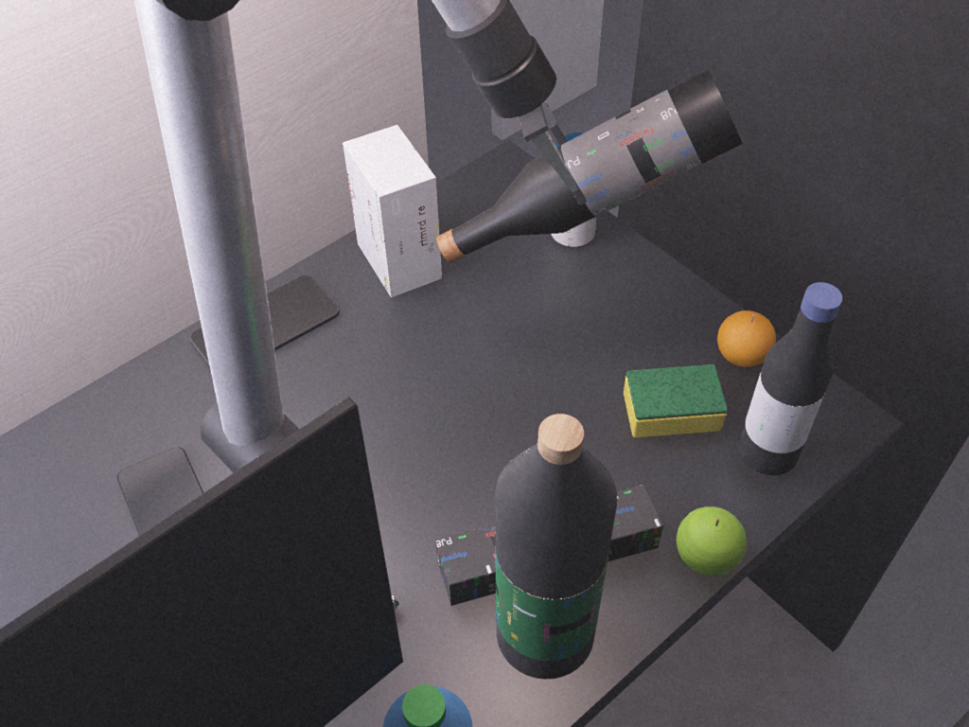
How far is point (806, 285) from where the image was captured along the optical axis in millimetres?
1445

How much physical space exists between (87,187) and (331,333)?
1.107 ft

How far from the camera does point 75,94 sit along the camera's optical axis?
3.677 ft

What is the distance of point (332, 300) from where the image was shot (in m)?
1.176

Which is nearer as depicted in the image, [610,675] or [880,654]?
[610,675]

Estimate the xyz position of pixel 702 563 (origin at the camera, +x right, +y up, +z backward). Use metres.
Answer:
(0.195, -0.179, -0.933)

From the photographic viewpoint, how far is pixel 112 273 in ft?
4.272

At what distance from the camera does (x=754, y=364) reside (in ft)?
3.603

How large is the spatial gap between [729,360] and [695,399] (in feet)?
0.276

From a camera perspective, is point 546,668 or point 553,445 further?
point 546,668

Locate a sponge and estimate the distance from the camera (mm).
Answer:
(675, 400), 1046 mm

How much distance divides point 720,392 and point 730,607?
1032 mm

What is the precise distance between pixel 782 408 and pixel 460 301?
39.4 centimetres

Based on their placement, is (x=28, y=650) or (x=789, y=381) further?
(x=789, y=381)

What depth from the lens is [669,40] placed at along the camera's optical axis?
139.8 cm

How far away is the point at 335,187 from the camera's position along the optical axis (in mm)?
1483

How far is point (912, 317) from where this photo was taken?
132.7 cm

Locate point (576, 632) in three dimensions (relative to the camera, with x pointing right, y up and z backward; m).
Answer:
(0.075, -0.218, -0.844)
